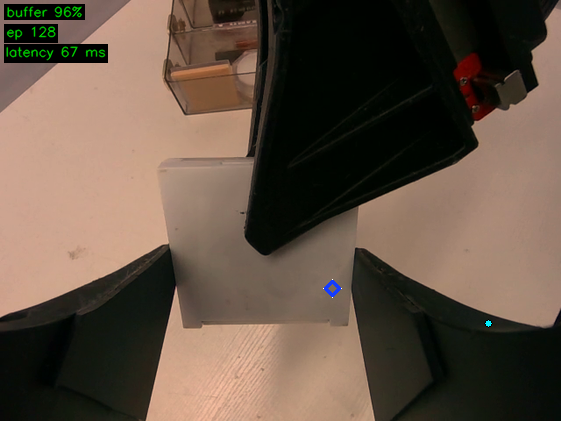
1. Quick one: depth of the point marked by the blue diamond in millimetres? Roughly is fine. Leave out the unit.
143
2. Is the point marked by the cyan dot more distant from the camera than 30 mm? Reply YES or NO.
YES
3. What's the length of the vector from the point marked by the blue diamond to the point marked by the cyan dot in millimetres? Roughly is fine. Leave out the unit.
77
